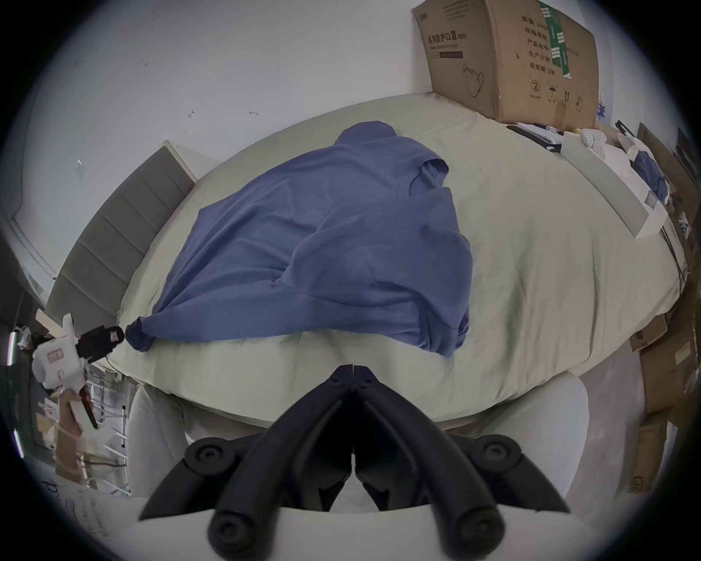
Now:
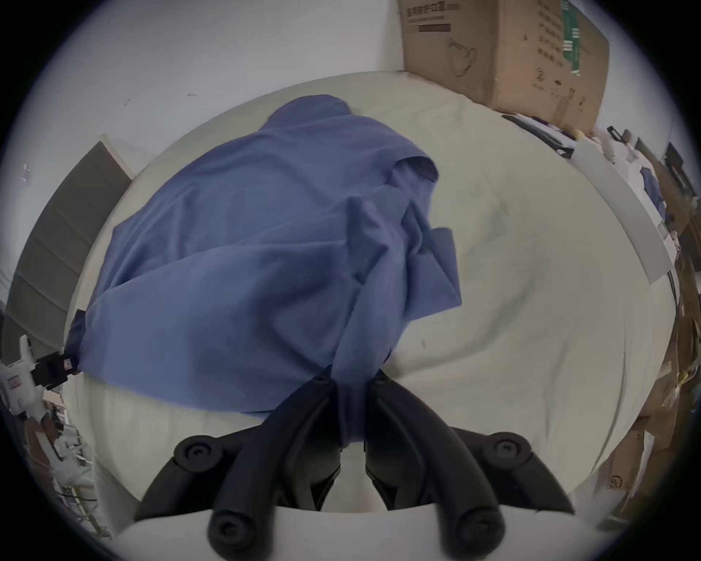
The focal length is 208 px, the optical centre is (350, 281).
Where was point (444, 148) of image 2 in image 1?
[452, 156]
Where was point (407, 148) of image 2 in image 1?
[430, 154]
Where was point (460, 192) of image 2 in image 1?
[458, 177]
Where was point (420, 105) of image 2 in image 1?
[441, 126]
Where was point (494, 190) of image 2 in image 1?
[480, 175]
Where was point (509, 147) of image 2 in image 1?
[500, 150]
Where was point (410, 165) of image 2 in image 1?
[432, 164]
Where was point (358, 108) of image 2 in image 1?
[399, 130]
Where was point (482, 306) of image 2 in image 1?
[466, 222]
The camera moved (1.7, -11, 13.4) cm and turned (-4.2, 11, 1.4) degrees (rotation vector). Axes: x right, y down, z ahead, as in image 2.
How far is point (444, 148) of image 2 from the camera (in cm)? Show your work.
Same point in image 1: (452, 156)
Lens distortion: too large to triangulate
Depth: about 18.9 cm
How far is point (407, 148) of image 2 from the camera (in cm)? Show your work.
Same point in image 1: (430, 154)
Lens distortion: too large to triangulate
Depth: about 17.1 cm
